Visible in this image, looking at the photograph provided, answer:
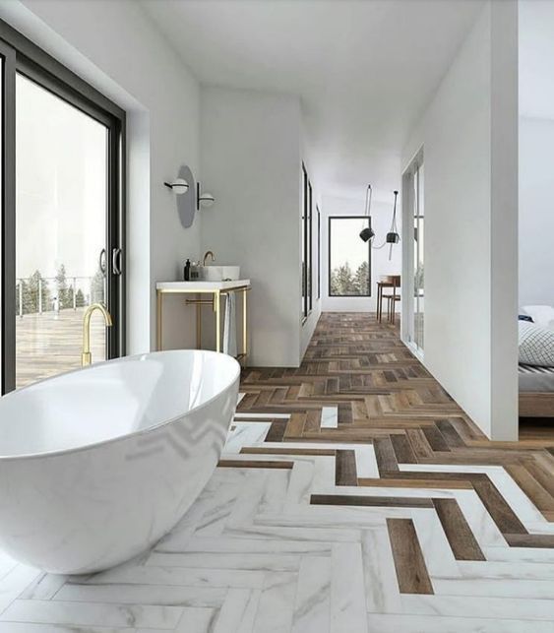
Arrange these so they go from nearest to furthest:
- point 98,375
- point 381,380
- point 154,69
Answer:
1. point 98,375
2. point 154,69
3. point 381,380

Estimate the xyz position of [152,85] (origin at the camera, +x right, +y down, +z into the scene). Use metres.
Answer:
(-0.87, -1.62, 4.07)

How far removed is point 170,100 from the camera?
14.8 feet

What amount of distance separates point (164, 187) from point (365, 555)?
10.6ft

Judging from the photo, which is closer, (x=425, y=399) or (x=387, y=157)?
(x=425, y=399)

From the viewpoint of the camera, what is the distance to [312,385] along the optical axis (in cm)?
488

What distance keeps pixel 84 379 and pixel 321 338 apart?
6024 millimetres

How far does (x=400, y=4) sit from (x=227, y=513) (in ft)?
10.1

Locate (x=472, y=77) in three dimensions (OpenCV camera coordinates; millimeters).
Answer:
(1215, -1484, 3613)

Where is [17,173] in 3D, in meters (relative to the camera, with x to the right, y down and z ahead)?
(-1.25, -0.68, 2.79)

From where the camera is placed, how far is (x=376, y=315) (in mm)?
12492

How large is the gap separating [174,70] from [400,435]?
3266 mm

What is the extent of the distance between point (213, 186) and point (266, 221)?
60 centimetres

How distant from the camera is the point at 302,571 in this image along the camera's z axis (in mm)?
1816

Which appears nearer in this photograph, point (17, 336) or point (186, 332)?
point (17, 336)

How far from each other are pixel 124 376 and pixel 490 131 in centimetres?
232

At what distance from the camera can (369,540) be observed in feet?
6.66

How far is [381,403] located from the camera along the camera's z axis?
13.8 ft

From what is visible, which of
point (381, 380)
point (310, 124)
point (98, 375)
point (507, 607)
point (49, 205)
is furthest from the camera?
point (310, 124)

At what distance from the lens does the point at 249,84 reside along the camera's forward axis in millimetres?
5262

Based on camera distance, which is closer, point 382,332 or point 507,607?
point 507,607

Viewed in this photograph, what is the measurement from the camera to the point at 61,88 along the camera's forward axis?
3199 millimetres

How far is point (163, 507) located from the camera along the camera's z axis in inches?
70.4
